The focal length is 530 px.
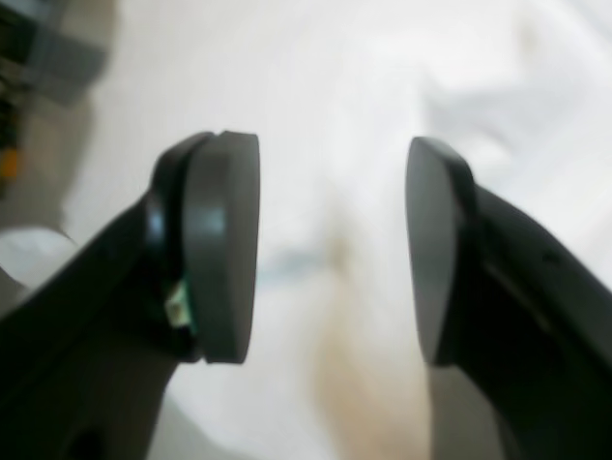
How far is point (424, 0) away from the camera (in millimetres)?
270

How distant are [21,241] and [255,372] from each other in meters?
0.337

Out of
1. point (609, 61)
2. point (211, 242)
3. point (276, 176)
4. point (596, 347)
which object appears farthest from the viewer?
point (276, 176)

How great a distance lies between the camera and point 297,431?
26.6cm

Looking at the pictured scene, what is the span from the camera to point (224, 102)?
0.392 m

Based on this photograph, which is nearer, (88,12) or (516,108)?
(516,108)

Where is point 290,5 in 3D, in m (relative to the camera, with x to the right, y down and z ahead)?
(-0.010, -0.154, 0.360)

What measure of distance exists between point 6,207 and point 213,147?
78.5 centimetres

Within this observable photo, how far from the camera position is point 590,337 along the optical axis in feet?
0.204

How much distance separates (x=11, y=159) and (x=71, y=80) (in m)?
0.215

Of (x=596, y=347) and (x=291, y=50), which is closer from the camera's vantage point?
(x=596, y=347)

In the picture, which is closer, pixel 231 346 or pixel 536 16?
pixel 231 346

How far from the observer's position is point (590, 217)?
0.610ft

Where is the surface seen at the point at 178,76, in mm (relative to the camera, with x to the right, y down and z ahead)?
(-109, -131, 457)

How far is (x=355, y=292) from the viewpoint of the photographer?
0.257 m

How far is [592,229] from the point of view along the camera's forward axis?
0.184 meters

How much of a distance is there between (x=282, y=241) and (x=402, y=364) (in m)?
0.107

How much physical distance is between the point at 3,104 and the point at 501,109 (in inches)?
35.68

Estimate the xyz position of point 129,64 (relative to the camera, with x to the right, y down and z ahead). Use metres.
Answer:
(-0.182, -0.171, 0.550)

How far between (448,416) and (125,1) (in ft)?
1.913

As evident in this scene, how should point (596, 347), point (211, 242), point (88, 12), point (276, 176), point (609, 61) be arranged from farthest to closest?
point (88, 12) > point (276, 176) > point (609, 61) > point (211, 242) > point (596, 347)

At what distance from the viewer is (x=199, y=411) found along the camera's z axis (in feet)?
1.077

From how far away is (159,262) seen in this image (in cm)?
8.6
